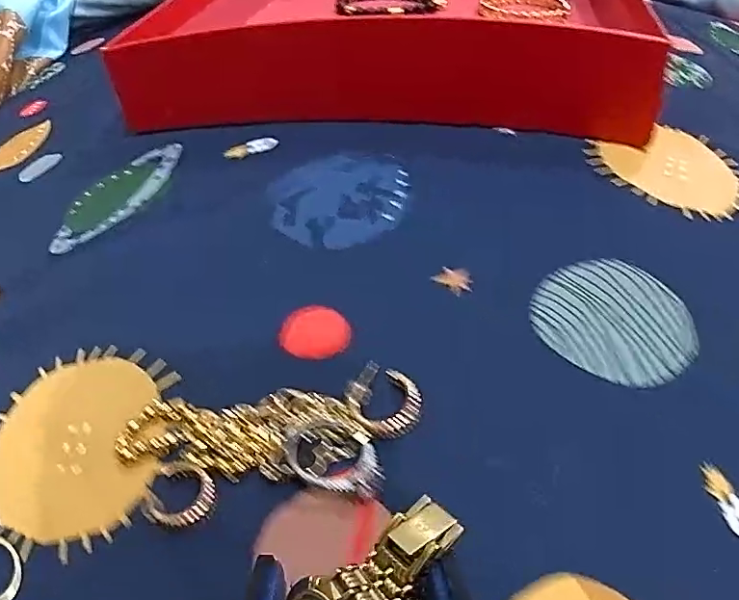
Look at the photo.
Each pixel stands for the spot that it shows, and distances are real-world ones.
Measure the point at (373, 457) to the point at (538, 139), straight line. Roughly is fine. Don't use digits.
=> one hundred fifty-six millimetres
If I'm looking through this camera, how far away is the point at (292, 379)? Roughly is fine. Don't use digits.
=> one hundred sixty millimetres
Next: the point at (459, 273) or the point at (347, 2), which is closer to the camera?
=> the point at (459, 273)
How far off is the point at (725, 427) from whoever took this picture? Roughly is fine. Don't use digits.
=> one hundred thirty-five millimetres
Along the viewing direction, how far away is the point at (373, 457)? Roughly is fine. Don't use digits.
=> one hundred thirty-eight millimetres
